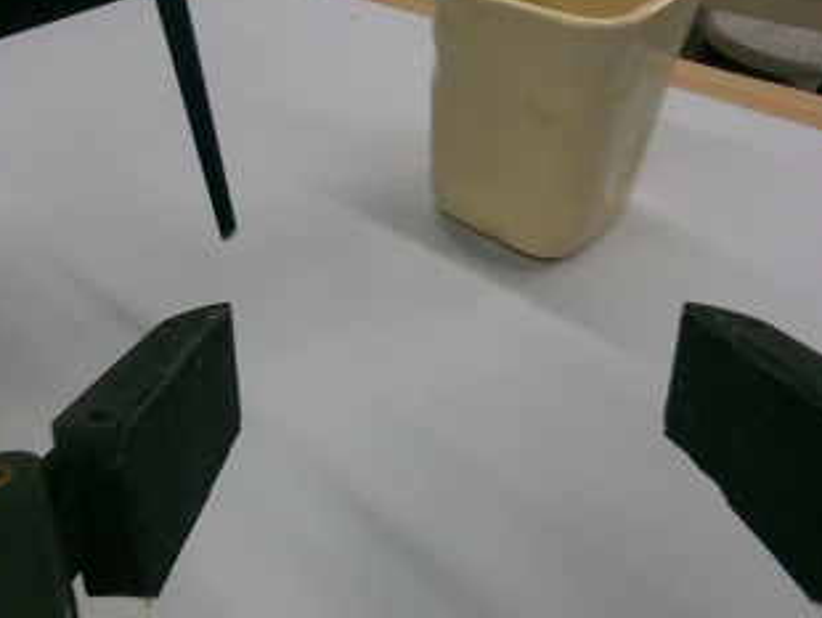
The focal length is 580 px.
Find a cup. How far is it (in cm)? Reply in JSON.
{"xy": [552, 107], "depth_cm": 20.5}
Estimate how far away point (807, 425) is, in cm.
6.9
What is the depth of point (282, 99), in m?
0.381
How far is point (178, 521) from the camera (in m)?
0.077
